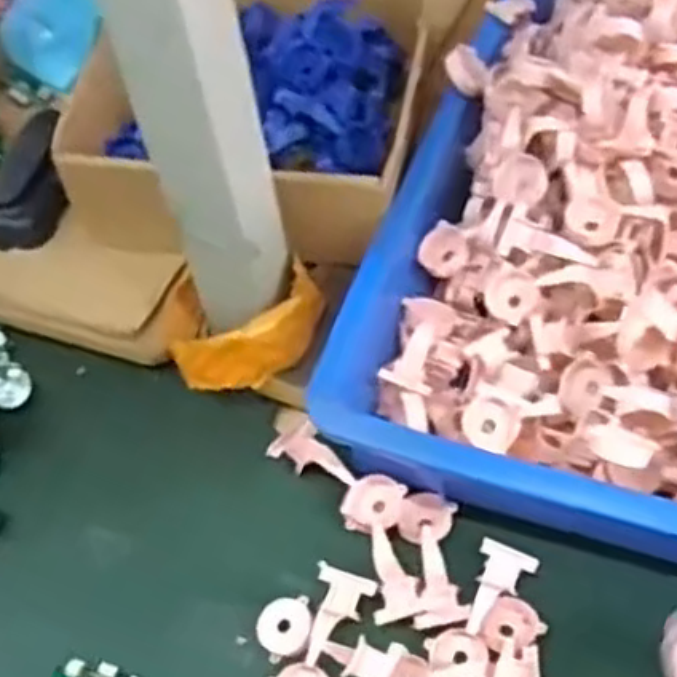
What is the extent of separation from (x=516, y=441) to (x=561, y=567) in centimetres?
6.9

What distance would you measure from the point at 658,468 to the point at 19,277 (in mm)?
402

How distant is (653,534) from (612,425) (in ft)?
0.20

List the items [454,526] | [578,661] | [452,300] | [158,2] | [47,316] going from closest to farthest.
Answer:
[158,2], [578,661], [454,526], [452,300], [47,316]

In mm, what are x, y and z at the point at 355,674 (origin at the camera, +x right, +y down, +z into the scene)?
(8, 161, 459)

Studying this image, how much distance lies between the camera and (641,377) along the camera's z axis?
48.4cm

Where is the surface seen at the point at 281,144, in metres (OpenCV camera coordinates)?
(-0.032, -0.113, 0.614)

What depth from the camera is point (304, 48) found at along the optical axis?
647 mm

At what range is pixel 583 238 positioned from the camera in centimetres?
53.1

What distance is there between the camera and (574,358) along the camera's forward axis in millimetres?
511

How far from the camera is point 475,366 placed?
21.02 inches

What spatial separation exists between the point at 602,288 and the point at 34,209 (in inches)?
13.62

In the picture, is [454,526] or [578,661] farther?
[454,526]

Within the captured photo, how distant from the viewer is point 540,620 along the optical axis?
478mm

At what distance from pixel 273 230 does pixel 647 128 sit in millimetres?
204

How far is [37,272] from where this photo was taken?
2.089 feet

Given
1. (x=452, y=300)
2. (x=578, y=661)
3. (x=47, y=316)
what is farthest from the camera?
(x=47, y=316)

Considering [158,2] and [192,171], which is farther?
[192,171]

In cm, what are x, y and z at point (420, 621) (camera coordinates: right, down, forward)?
(4.1, 14.2, 48.0)

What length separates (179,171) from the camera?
1.595ft

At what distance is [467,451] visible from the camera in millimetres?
495

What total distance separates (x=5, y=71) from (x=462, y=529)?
459 millimetres
